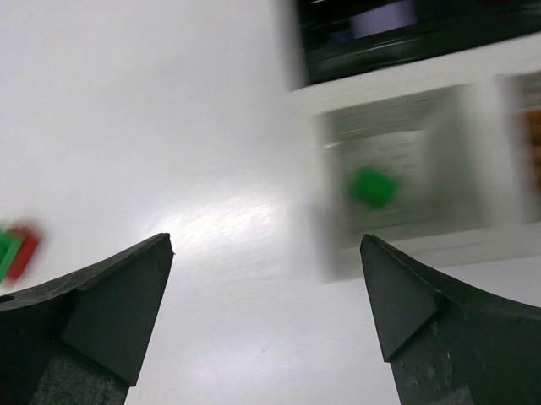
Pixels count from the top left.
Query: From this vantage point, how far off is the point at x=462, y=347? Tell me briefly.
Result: Approximately 2.6 inches.
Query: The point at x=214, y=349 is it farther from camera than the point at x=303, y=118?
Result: Yes.
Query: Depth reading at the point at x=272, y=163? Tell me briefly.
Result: Roughly 12.4 inches from the viewpoint.
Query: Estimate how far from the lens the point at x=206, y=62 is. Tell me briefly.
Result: Around 12.9 inches.
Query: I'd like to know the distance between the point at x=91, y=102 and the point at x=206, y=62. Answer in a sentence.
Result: It comes to 5.3 inches.
